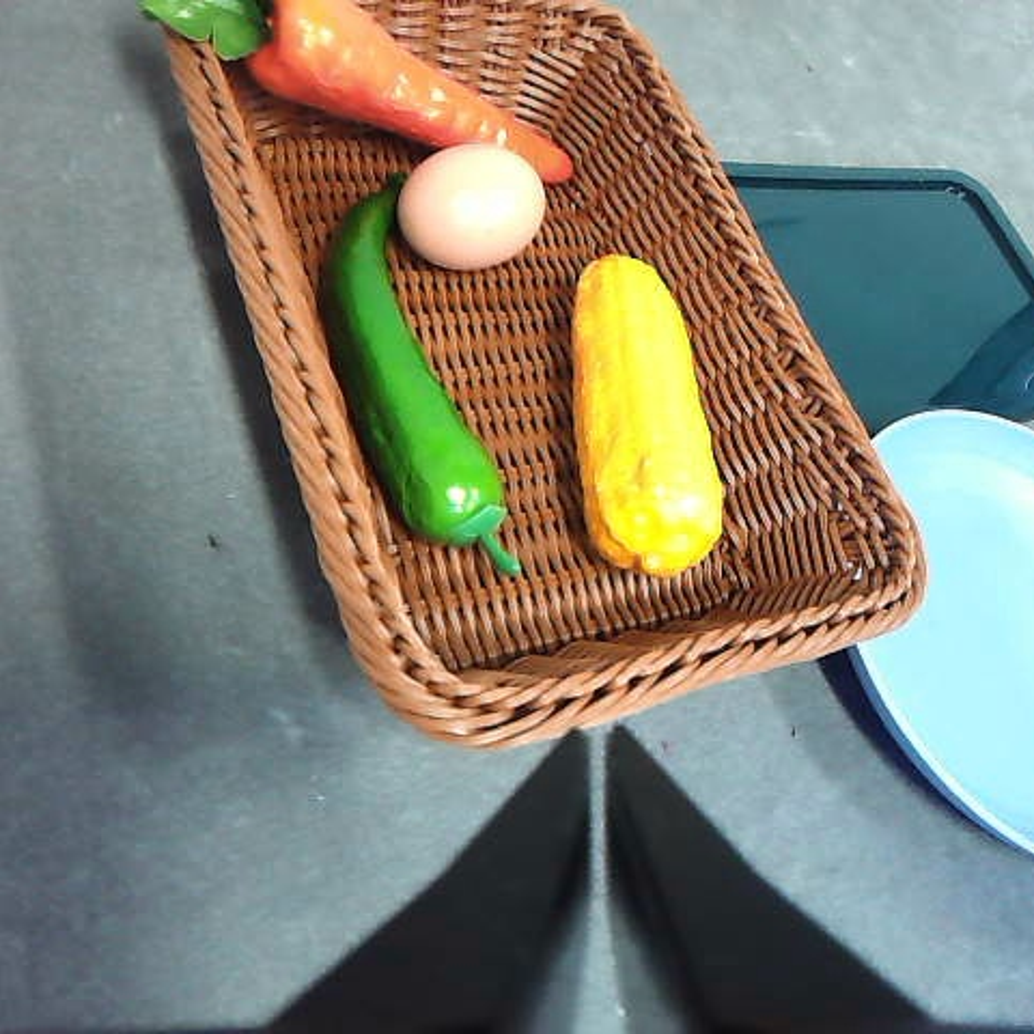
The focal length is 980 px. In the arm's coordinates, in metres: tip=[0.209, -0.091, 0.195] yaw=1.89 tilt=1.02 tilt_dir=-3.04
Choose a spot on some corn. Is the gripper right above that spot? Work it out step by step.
Corn: pixel (653, 490)
Going straight down, the gripper lands at: (370, 1008)
Offset right in the picture ≈ 0.057 m
Offset up in the picture ≈ 0.138 m
Picture right, in the arm's axes = (cos(yaw), sin(yaw)) = (cos(1.89), sin(1.89)) = (-0.314, 0.949)
Picture up, in the arm's axes = (-sin(yaw), cos(yaw)) = (-0.949, -0.314)
Move = offset right · picture right + offset up · picture up = 0.057 · (-0.314, 0.949) + 0.138 · (-0.949, -0.314) = (-0.149, 0.011) m
Goal = tip + move = (0.209, -0.091) + (-0.149, 0.011) = (0.060, -0.080) m
Distance to move = √((-0.149)² + 0.011²) = 0.149 m
Lined up (within 0.02 m)? 0.149 ≥ 0.02, so no
